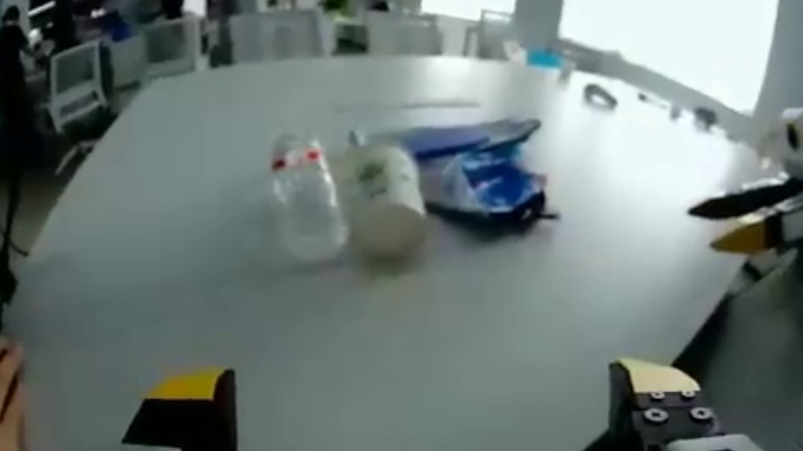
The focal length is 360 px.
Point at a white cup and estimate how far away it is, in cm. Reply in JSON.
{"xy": [387, 217], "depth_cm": 25.6}
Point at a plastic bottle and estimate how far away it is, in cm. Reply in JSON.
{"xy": [313, 228], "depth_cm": 26.0}
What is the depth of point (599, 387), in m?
0.193
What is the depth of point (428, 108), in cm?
64.3
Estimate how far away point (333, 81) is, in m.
0.769
